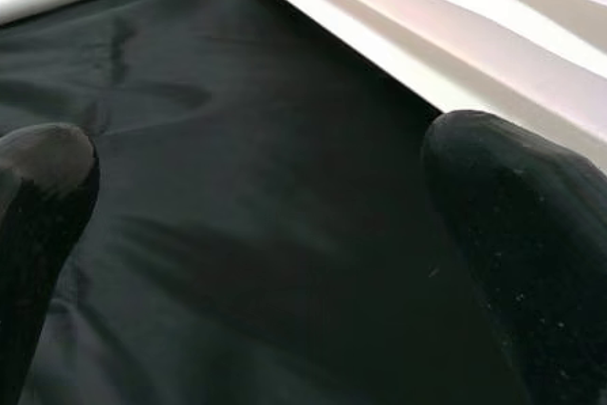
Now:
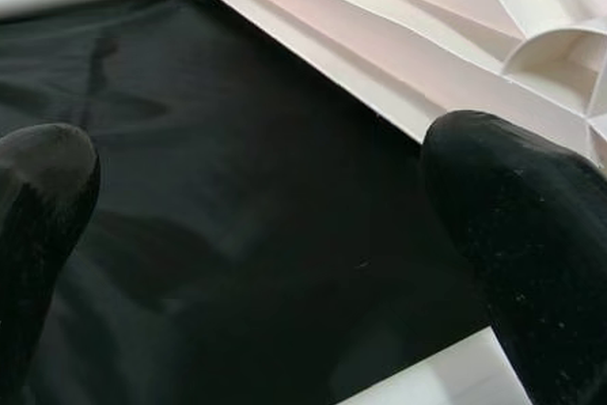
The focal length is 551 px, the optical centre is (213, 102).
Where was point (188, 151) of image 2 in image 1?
[224, 147]
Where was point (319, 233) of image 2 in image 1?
[381, 239]
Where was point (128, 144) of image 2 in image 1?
[158, 143]
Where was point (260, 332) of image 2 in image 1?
[322, 367]
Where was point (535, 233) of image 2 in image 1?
on the gripper
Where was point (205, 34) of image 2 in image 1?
[234, 10]
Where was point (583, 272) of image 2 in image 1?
on the gripper
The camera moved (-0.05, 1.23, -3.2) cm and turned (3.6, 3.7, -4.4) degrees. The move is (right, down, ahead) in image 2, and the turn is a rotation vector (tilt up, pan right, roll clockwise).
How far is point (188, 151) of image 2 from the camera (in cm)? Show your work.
In image 1: (224, 147)
Lens distortion: small
Without the rotation = (224, 147) rotated by (-3.6, -3.7, 4.4) degrees = (184, 181)
Shift in y = 181 − 151 = 30 px
Pixels from centre = 181 − 102 = 79 px
Depth = (focal length × move down − pixels from centre × move ahead) / shift = (551 × 1.23 − 79 × (-3.2)) / 30 = (677.73 − (-252.8)) / 30 = 930.53 / 30 = 31.0 cm
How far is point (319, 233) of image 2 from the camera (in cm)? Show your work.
In image 1: (381, 239)
Lens distortion: small
Without the rotation = (381, 239) rotated by (-3.6, -3.7, 4.4) degrees = (333, 285)
Shift in y = 285 − 233 = 52 px
Pixels from centre = 285 − 102 = 183 px
Depth = (focal length × move down − pixels from centre × move ahead) / shift = (551 × 1.23 − 183 × (-3.2)) / 52 = (677.73 − (-585.6)) / 52 = 1263.33 / 52 = 24.3 cm
